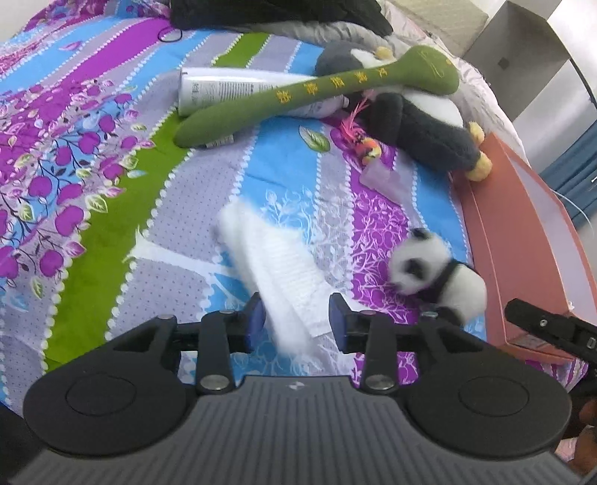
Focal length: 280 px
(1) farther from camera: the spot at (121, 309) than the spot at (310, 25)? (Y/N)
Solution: N
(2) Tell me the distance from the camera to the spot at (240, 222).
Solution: Roughly 20.6 centimetres
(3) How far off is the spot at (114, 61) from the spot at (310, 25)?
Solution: Roughly 39.7 centimetres
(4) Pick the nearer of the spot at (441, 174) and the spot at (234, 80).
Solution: The spot at (234, 80)
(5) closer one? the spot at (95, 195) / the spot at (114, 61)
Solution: The spot at (95, 195)
